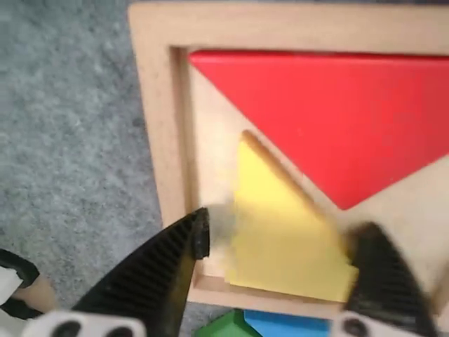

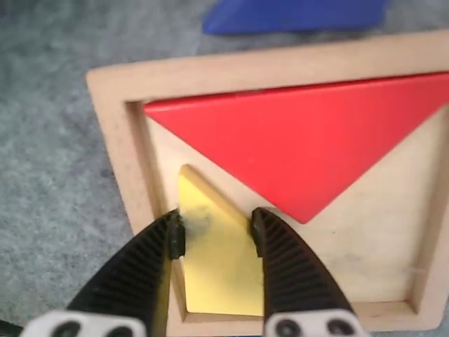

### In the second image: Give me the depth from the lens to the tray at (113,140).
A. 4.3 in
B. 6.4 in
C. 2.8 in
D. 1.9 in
A

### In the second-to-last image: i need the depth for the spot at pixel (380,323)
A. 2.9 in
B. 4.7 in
A

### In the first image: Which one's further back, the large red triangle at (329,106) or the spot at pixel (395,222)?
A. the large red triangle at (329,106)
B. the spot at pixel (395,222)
B

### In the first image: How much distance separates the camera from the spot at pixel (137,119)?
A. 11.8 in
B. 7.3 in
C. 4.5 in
C

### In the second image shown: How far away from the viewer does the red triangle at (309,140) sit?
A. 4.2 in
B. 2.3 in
A

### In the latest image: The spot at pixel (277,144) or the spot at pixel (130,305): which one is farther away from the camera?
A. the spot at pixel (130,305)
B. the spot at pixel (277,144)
B

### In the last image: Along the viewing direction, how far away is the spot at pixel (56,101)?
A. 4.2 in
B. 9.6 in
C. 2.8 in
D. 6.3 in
A

